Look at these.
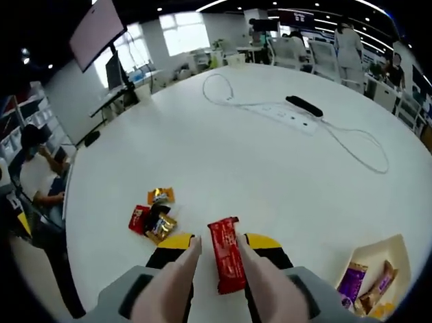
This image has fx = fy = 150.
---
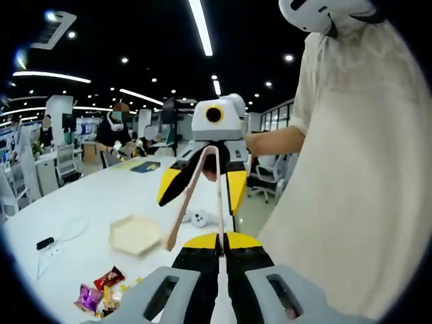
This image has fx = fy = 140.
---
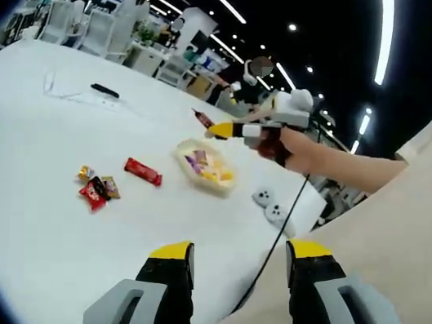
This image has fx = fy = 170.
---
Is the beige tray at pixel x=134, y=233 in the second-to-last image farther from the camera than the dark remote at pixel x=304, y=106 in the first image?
Yes
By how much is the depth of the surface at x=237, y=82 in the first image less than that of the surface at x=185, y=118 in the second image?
5166 mm
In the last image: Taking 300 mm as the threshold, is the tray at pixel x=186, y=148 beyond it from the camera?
Yes
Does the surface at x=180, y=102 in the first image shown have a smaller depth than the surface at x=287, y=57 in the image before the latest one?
Yes
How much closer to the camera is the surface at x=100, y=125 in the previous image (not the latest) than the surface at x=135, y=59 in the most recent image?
1119 mm
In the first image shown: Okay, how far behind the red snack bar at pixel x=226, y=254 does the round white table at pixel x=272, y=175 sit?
72 mm
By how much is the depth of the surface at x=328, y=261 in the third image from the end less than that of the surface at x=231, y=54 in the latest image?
4837 mm
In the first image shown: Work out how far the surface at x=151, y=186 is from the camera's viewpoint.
227 mm
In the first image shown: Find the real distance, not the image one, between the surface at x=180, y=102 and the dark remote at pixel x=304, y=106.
388 mm
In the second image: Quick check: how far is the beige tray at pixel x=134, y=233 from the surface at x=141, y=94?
5743 mm
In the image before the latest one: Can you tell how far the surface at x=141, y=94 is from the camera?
4498 mm
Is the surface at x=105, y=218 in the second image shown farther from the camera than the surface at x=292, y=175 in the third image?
No
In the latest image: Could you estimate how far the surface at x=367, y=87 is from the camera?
2400 mm
